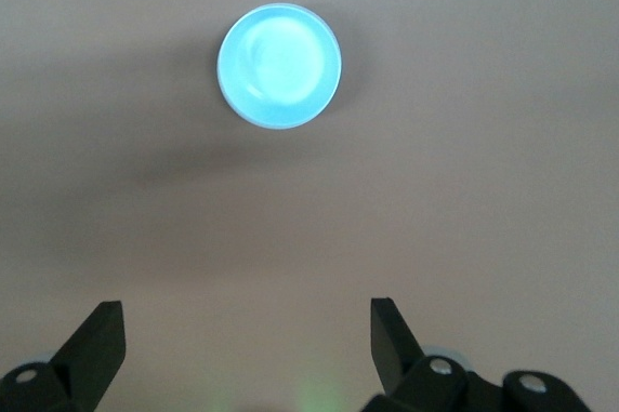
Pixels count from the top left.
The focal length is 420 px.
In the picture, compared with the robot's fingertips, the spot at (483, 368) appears lower.
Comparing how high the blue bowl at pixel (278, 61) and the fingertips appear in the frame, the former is higher.
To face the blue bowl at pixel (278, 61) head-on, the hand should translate 0.7 inches to the right and 4.9 inches up.
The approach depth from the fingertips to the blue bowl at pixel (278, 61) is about 11.4 inches.
